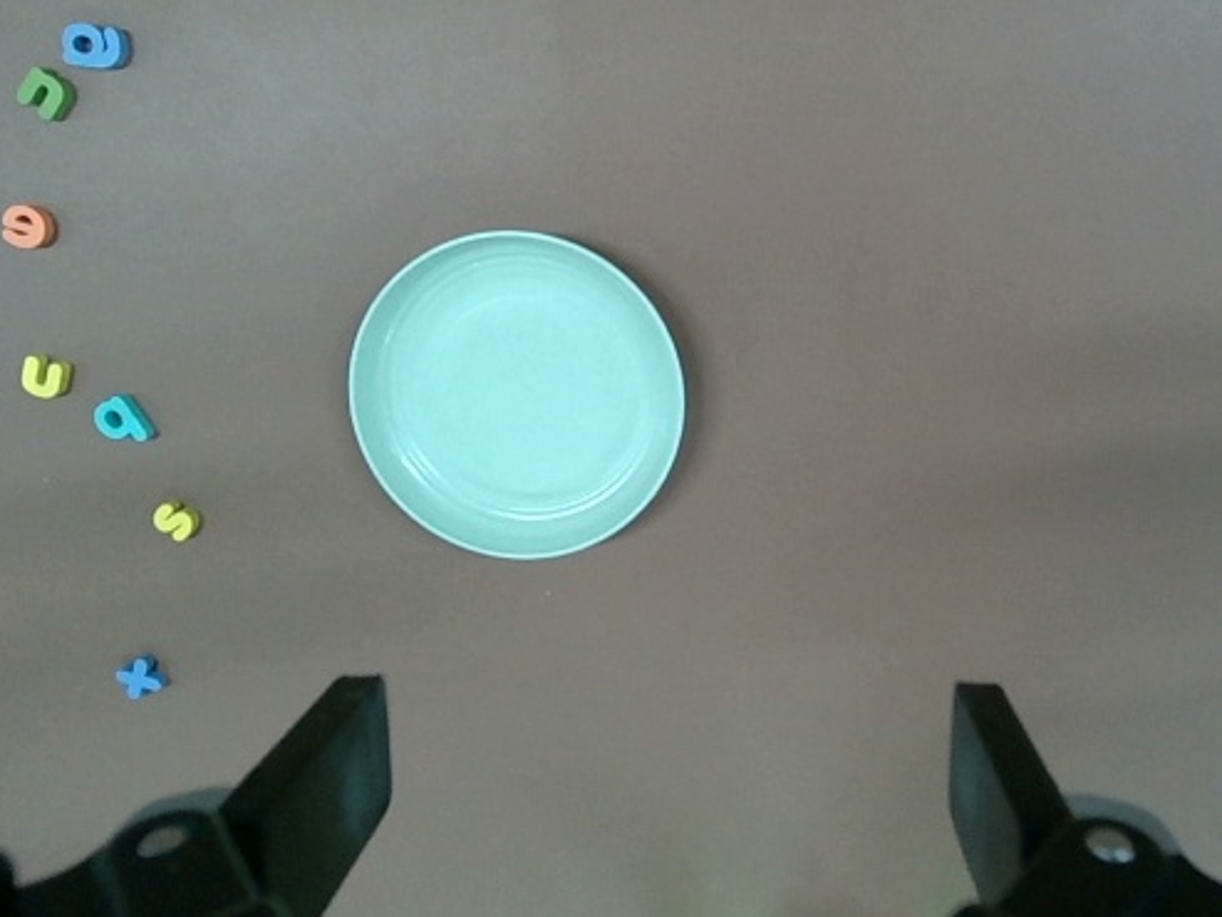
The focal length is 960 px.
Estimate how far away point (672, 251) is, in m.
0.57
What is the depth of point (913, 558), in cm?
60.1
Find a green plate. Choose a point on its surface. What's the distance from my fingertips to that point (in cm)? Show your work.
Where the fingertips would meet: at (679, 705), depth ≈ 16.4 cm
Green plate: at (516, 392), depth ≈ 58.2 cm
Ahead = object depth − fingertip depth = 58.2 − 16.4 = 41.8 cm
Right of the fingertips ≈ -12.6 cm
Down from the fingertips ≈ -3.7 cm
Distance = √(ahead² + right² + down²) = √(41.8² + (-12.6)² + (-3.7)²) = 43.8 cm
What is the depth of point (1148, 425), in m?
0.58
